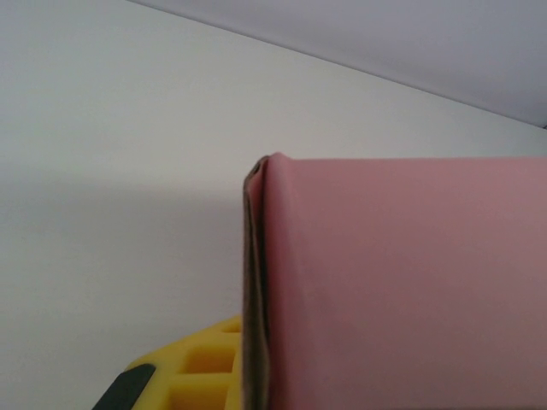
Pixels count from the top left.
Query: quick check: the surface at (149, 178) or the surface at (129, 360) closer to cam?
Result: The surface at (129, 360).
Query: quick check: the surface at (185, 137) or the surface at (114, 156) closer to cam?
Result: The surface at (114, 156).
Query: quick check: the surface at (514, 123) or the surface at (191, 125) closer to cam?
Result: The surface at (191, 125).
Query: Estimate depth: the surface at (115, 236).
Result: Approx. 216 mm.
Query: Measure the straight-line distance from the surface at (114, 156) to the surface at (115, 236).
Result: Approx. 72 mm.
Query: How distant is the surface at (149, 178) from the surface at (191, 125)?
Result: Approx. 78 mm.
